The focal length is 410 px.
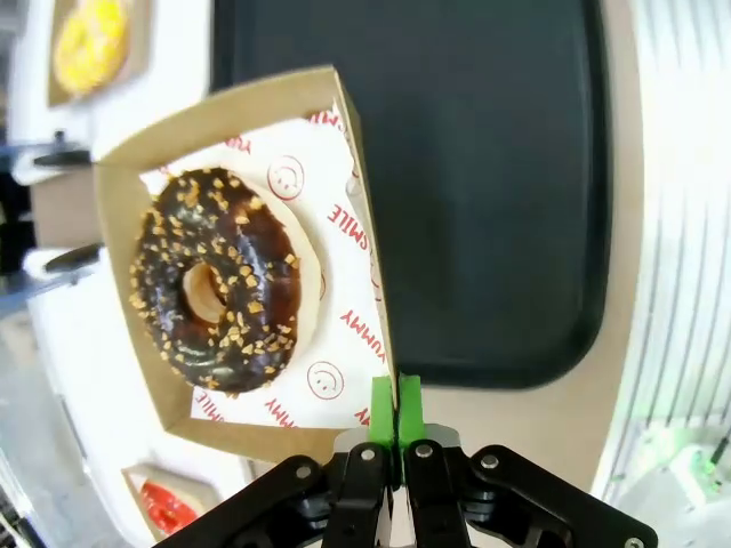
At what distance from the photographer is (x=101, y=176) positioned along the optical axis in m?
0.154

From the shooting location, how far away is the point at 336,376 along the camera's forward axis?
16.5 cm

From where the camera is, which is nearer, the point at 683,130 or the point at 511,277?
the point at 511,277

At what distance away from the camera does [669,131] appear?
1.013 feet

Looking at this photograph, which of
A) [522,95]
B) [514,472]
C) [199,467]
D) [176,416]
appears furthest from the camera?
[199,467]

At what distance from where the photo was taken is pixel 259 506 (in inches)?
3.29

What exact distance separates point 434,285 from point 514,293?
5.4 centimetres

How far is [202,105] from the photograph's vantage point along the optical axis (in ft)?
0.428

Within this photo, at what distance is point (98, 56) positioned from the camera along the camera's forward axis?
25.9 centimetres

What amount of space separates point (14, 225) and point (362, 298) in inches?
18.66

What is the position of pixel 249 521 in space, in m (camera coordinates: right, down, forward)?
(-0.026, 0.054, 0.079)

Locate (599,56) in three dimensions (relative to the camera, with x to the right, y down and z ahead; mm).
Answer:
(148, -142, 206)

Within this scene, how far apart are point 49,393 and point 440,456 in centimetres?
52.4

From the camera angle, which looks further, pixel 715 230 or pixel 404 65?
pixel 715 230

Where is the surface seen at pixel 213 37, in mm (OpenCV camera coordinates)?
(-111, -177, 252)

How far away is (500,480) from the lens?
0.286ft

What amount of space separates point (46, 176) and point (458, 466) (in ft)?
1.502

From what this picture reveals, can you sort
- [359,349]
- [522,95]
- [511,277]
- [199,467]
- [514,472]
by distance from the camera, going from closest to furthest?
[514,472] → [359,349] → [522,95] → [511,277] → [199,467]

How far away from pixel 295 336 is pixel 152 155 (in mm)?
97

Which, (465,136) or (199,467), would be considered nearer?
(465,136)

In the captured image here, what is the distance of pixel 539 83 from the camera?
22.5 cm

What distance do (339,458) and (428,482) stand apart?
26 millimetres

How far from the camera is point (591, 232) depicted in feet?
0.783
